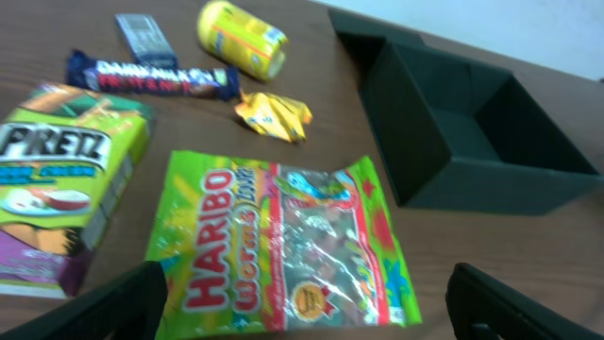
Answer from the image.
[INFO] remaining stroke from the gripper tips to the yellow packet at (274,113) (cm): 22
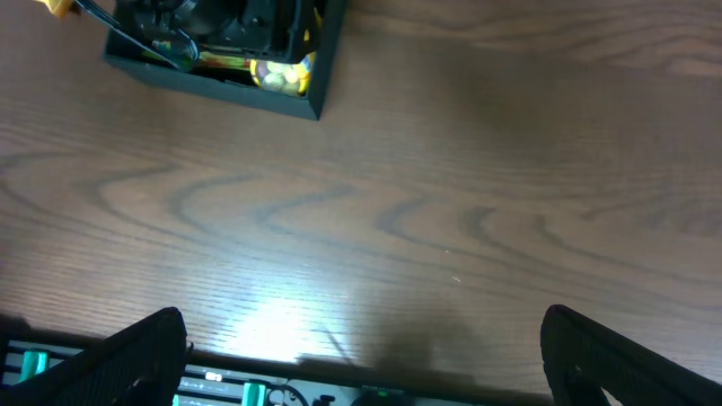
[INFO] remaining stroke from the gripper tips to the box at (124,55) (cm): 32
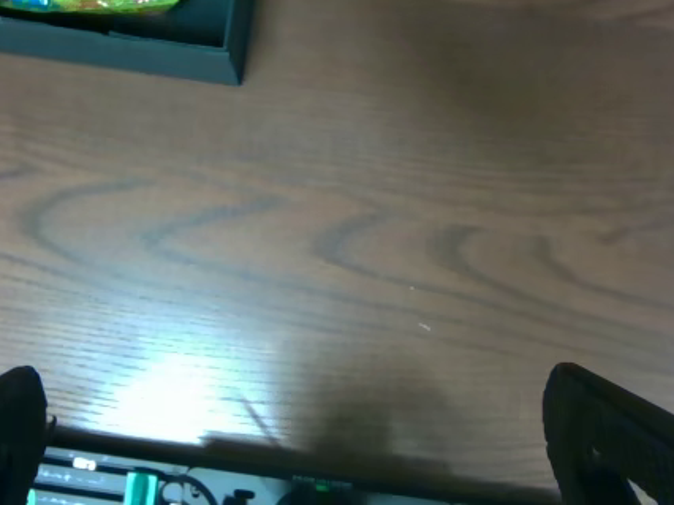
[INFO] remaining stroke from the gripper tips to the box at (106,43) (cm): 29
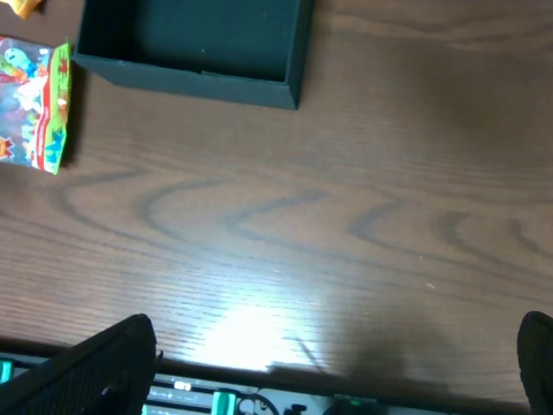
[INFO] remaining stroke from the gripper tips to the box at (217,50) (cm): 37
